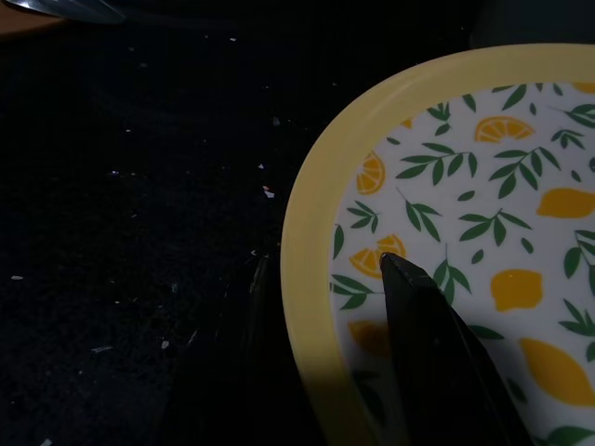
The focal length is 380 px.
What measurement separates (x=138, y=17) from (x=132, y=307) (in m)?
0.184

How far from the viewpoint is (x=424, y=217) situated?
0.126 meters

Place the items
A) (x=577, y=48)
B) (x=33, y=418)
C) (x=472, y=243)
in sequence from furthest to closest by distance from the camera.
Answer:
(x=577, y=48)
(x=472, y=243)
(x=33, y=418)

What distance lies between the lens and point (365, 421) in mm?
87

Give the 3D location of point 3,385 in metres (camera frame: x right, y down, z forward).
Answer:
(-0.078, 0.042, 0.098)

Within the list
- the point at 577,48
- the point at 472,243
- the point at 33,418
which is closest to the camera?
the point at 33,418

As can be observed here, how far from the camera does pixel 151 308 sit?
115 millimetres

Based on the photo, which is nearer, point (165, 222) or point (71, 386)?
point (71, 386)

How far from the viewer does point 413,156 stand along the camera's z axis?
13.7 cm

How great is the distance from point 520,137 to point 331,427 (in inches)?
4.91

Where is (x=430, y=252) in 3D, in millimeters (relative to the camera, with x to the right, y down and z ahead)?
(41, 9, 118)

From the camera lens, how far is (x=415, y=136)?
0.141 meters

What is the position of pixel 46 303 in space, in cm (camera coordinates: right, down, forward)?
(-7.7, 2.4, 11.2)

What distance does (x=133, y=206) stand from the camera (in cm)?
13.6

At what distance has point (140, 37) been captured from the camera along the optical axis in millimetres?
206

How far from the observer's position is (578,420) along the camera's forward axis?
9.2 centimetres

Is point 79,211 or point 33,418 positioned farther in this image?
point 79,211

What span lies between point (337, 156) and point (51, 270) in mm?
99

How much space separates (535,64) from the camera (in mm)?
152

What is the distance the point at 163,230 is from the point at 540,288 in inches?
4.83

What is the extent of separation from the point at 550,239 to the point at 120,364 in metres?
0.137

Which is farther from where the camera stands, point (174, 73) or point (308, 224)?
point (174, 73)
